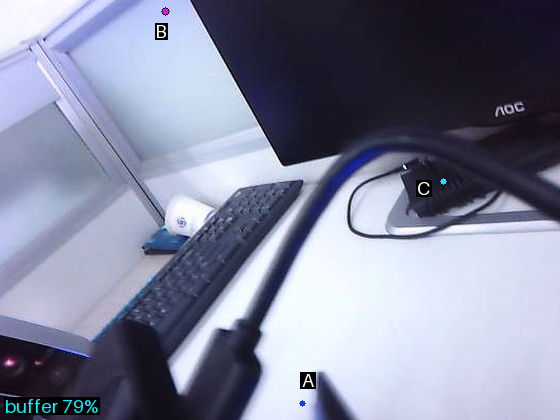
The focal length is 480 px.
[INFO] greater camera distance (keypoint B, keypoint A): keypoint B
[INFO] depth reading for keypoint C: 19.4 inches
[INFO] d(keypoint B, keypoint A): 21.7 inches
